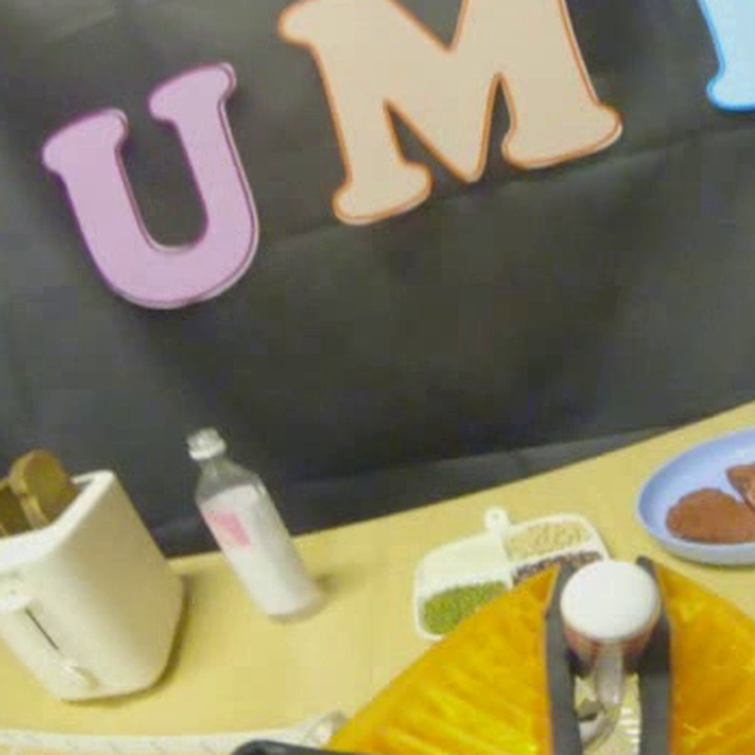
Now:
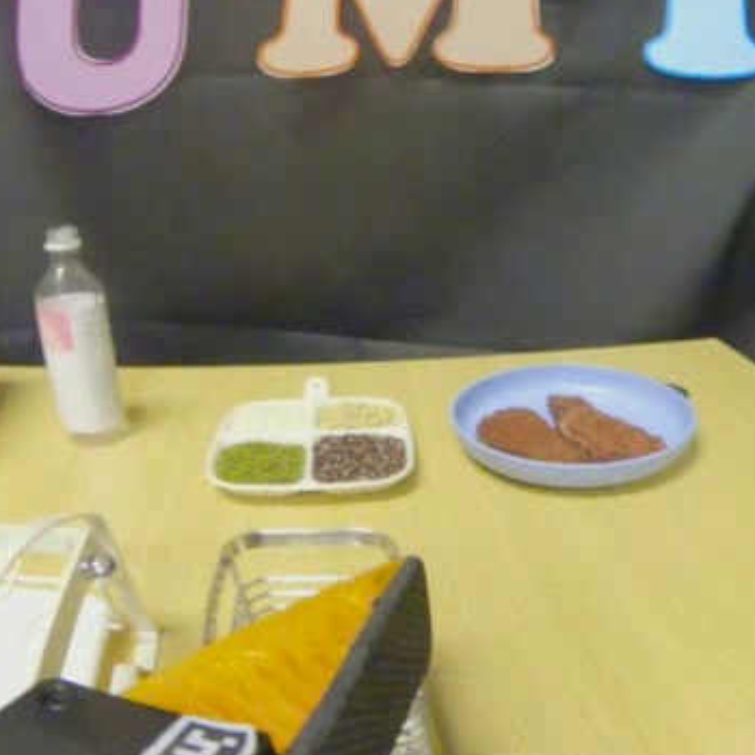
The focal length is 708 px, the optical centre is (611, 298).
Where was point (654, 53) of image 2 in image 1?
[718, 92]
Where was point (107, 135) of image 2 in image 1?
[210, 317]
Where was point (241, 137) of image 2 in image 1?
[342, 287]
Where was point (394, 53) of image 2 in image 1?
[466, 167]
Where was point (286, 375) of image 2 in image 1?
[463, 511]
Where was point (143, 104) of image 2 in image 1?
[236, 281]
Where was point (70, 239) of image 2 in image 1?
[212, 442]
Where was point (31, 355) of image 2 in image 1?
[205, 544]
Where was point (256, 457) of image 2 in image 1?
[459, 603]
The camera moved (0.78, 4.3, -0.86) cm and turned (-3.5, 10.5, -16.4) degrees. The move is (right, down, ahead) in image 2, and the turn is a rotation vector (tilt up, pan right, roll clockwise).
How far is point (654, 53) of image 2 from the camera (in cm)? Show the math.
Same point in image 1: (718, 92)
Lens distortion: too large to triangulate
Depth ≈ 92.4 cm
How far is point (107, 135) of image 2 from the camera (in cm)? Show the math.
Same point in image 1: (210, 317)
Lens distortion: too large to triangulate
Depth ≈ 71.5 cm
